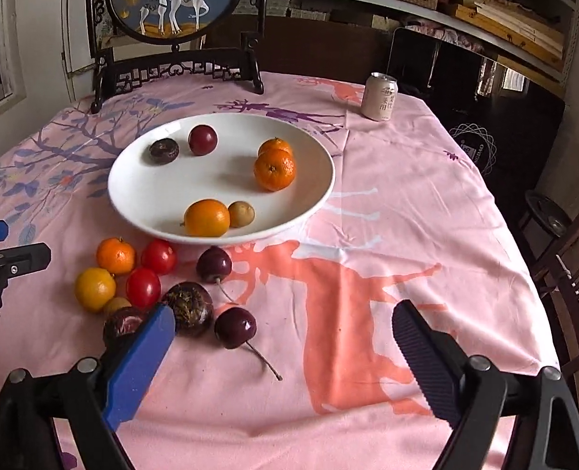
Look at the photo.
Query: Q: distance between point (190, 221) and point (169, 404)? Use centimetres. A rough figure will do. Digits only.
Result: 15
Query: What depth would a depth sensor at the camera report for point (190, 221)? Use centimetres. A rough figure will do. Digits only.
Result: 24
Query: Say the depth of point (355, 211). Use centimetres. A rough figure will do. Digits only.
Result: 31
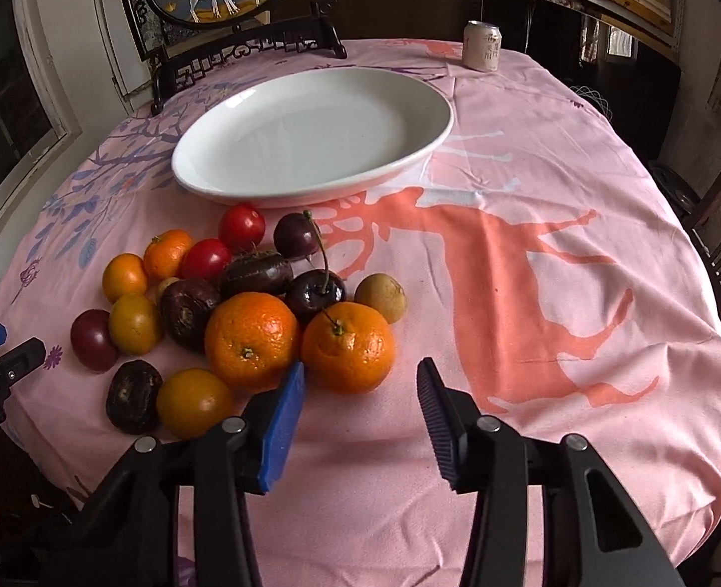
Query: Q: distance between point (356, 104) and point (378, 49)? Use centimetres. A rough figure will do. Digits only.
Result: 34
Query: What depth would a depth sensor at the camera report for point (129, 145)? Use centimetres. A rough figure will do. Digits only.
Result: 35
Query: Say the depth of point (243, 463). Use centimetres. A rough figure will do. Digits only.
Result: 6
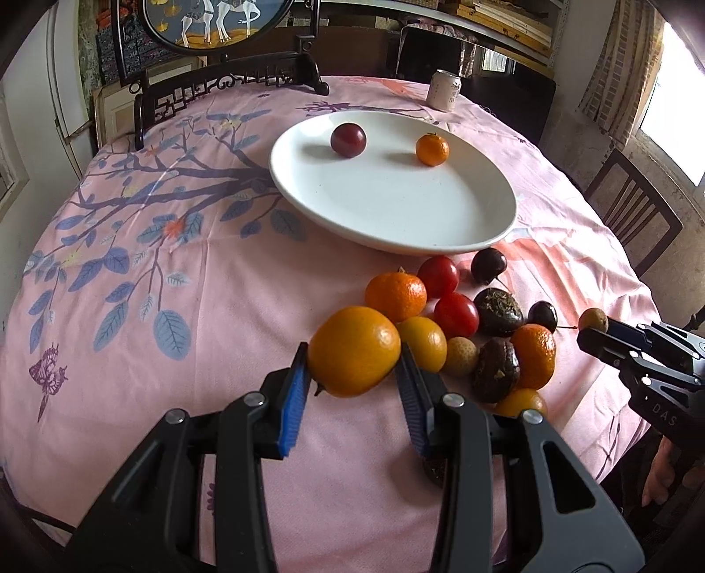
Query: Q: distance between point (294, 139) and point (273, 299)? Use centimetres. A rough figure will do. Digits only.
Result: 19
Query: What depth would a depth sensor at the camera report for point (145, 150)? Use centimetres. A rough figure will do. Digits only.
Result: 30
Query: Say the depth of point (283, 147). Use centimetres. A rough figure will do. Digits only.
Result: 24
